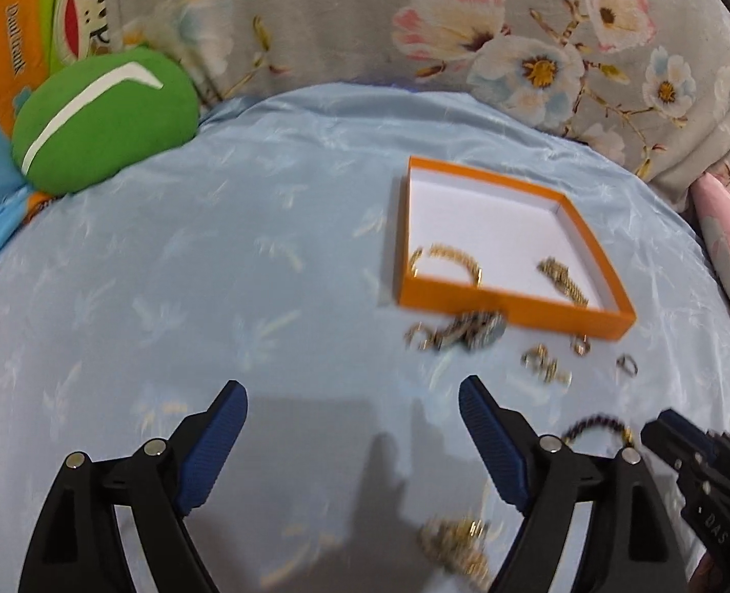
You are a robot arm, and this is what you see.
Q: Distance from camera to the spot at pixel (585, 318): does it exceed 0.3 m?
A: No.
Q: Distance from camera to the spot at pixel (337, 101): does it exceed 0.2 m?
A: Yes.
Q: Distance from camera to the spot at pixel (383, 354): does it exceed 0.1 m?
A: Yes.
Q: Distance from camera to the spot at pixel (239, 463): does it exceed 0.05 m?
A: Yes.
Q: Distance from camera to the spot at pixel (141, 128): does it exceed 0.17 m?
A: Yes.
